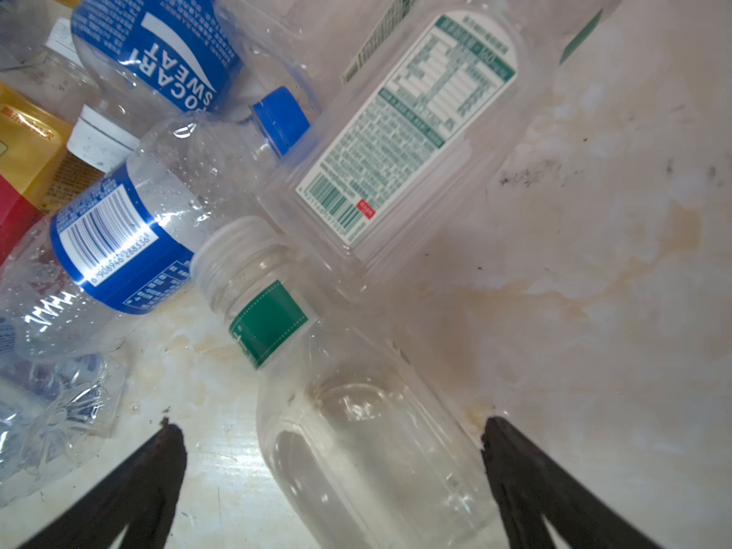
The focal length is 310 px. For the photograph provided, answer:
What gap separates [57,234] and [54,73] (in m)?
0.087

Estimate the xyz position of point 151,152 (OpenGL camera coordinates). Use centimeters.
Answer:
(-8.9, 4.7, -11.7)

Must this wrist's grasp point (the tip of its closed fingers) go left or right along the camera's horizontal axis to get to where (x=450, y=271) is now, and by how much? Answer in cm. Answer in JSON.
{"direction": "right", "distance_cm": 5.1}

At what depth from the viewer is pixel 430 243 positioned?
0.507 feet

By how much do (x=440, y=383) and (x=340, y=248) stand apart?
8.7cm

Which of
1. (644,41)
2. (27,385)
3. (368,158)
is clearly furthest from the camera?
(644,41)

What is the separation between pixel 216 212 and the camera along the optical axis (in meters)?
0.124

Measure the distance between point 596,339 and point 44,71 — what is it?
11.15 inches

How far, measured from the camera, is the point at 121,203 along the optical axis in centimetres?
10.9

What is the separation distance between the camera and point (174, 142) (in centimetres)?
12.1

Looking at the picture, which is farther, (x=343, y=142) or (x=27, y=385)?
(x=27, y=385)

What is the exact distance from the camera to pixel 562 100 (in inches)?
5.97

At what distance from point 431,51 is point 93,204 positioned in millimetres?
135

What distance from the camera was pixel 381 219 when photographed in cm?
9.9

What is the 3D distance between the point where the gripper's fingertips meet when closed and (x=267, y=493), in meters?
0.093

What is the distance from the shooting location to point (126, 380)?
0.166 metres

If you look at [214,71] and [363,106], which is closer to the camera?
[363,106]

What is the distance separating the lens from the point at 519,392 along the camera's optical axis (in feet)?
0.489

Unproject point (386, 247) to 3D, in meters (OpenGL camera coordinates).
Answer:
(0.006, 0.009, -0.102)

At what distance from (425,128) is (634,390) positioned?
0.451ft

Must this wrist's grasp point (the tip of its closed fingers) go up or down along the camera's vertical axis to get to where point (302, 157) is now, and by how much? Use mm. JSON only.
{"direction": "up", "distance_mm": 84}

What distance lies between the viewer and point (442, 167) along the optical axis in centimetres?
9.8

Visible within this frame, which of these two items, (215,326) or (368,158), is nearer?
(368,158)

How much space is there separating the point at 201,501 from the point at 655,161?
0.877 feet

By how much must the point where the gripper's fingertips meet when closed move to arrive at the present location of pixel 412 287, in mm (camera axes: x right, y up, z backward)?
(34, 41, -59)

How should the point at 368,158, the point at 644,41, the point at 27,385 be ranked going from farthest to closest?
the point at 644,41 > the point at 27,385 > the point at 368,158

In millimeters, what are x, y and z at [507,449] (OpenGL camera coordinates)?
(37, -43, -89)
